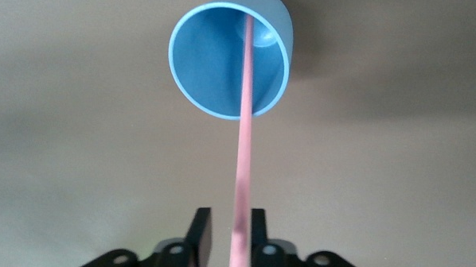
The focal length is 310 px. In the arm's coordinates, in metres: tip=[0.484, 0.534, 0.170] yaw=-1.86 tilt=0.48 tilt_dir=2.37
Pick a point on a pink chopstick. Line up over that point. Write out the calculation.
Pink chopstick: pixel (239, 253)
Where the gripper would land: (280, 89)
Gap right in the picture ≈ 0.010 m (measured parallel to the ground, though from here the point appears left of the landing spot)
Gap up in the picture ≈ 0.009 m (measured parallel to the ground, though from here the point appears below the landing spot)
Picture right, in the arm's axes = (cos(yaw), sin(yaw)) = (cos(-1.86), sin(-1.86)) = (-0.285, -0.958)
Picture up, in the arm's axes = (-sin(yaw), cos(yaw)) = (0.958, -0.285)
Move = gap right * picture right + gap up * picture up = 0.010 * (-0.285, -0.958) + 0.009 * (0.958, -0.285) = (0.006, -0.012) m
Goal = tip + move = (0.484, 0.534) + (0.006, -0.012) = (0.490, 0.522) m
Distance to move = sqrt(0.006^2 + (-0.012)^2) = 0.013 m
Lined up before moving (within 0.02 m)? 0.013 < 0.02, so yes
